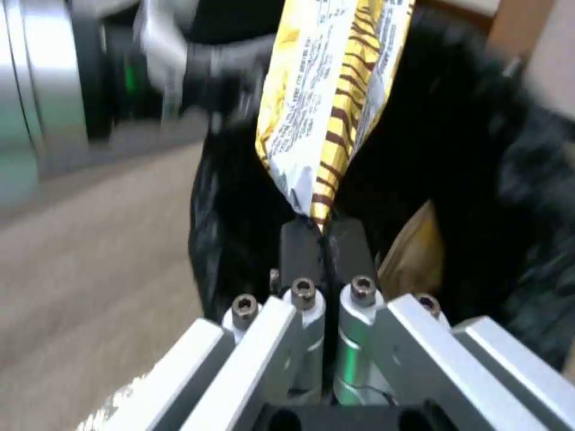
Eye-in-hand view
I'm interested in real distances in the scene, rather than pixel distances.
The estimated distance from the point at (96, 336) to the point at (30, 382) is 4 inches.
Going straight from the point at (60, 317) to the point at (151, 31) covers 20 inches.
Measured from the camera, the closer of the point at (492, 143) and the point at (45, 376) is the point at (492, 143).
Relative to the camera, the point at (511, 80) sits at a depth of 9 inches.
The straight-line distance between the point at (511, 80) and the point at (45, 376) is 26 inches.
From the camera's viewpoint, the closer of the point at (96, 336) and the point at (151, 31) is the point at (151, 31).
The point at (60, 317) lies at roughly 20 inches from the camera.
